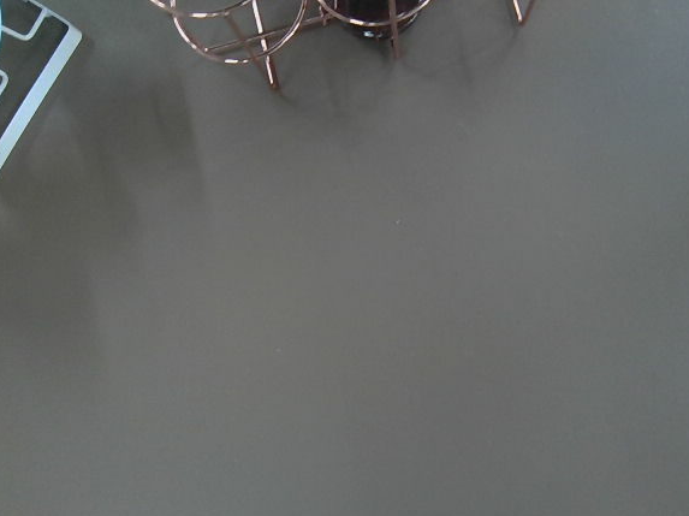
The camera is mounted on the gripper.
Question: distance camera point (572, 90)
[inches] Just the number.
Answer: 14.7

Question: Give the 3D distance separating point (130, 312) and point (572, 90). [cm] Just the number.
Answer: 34.0

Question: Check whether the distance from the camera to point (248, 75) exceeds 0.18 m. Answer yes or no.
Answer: yes

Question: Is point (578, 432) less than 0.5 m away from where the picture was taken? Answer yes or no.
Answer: yes

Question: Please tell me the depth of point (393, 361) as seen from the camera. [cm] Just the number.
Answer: 37.0

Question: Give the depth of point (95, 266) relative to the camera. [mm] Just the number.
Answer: 405

